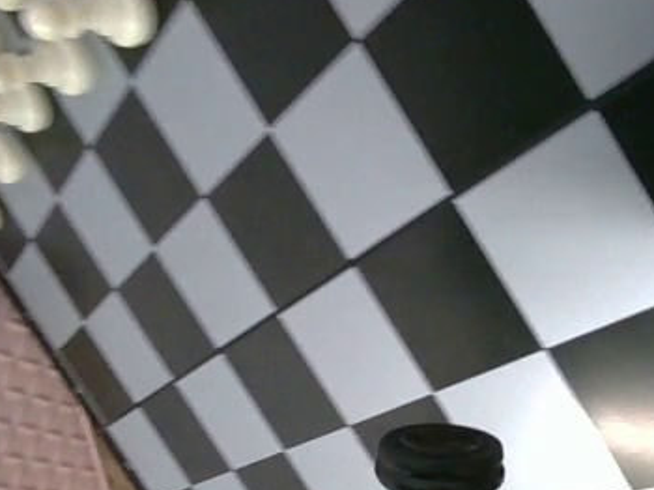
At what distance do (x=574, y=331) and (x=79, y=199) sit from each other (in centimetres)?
15.1

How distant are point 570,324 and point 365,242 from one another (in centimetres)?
4.6

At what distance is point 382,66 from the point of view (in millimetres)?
131

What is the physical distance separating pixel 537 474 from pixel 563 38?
0.276 feet

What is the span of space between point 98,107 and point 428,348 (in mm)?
107

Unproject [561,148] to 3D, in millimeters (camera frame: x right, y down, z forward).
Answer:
(37, -15, 113)

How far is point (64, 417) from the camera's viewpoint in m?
0.316

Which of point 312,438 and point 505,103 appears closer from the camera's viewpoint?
point 505,103

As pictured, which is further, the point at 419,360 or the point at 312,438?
the point at 312,438

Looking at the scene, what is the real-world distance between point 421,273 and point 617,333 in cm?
4.0

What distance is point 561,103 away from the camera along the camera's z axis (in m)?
0.111

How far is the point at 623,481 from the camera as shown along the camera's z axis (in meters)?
0.127

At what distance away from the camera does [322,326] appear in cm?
16.8

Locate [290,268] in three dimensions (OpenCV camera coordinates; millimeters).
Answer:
(-8, 6, 168)

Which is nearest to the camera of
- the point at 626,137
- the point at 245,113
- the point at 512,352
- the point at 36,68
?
the point at 626,137

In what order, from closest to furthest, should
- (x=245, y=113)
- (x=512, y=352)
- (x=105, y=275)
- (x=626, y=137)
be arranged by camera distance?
(x=626, y=137), (x=512, y=352), (x=245, y=113), (x=105, y=275)

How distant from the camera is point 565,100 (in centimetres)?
11.0

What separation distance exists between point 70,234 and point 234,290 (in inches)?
2.88

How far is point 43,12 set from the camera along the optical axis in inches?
6.09

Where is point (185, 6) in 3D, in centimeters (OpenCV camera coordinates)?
(-2.8, -4.9, 16.0)

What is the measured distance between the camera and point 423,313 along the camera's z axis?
146mm

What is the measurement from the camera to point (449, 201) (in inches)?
5.18

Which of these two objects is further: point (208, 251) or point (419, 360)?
point (208, 251)
